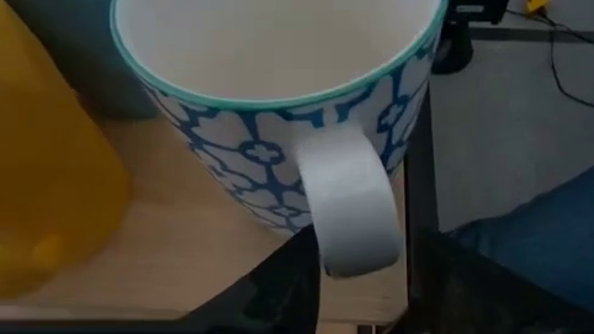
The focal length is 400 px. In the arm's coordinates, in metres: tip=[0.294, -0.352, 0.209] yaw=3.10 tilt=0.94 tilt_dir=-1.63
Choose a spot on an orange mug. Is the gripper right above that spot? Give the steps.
Orange mug: pixel (5, 159)
Where the gripper would land: (372, 245)
Error right in the image ≈ -0.107 m
Error up in the image ≈ 0.023 m
Image right, in the arm's axes = (cos(yaw), sin(yaw)) = (cos(3.10), sin(3.10)) = (-0.999, 0.042)
Image up, in the arm's axes = (-sin(yaw), cos(yaw)) = (-0.042, -0.999)
Move = error right * image right + error up * image up = -0.107 * (-0.999, 0.042) + 0.023 * (-0.042, -0.999) = (0.106, -0.027) m
New position = tip + move = (0.294, -0.352) + (0.106, -0.027) = (0.400, -0.379) m
Length of the move = sqrt(0.106^2 + (-0.027)^2) = 0.109 m
Lined up (within 0.02 m)? 0.109 >= 0.02, so no
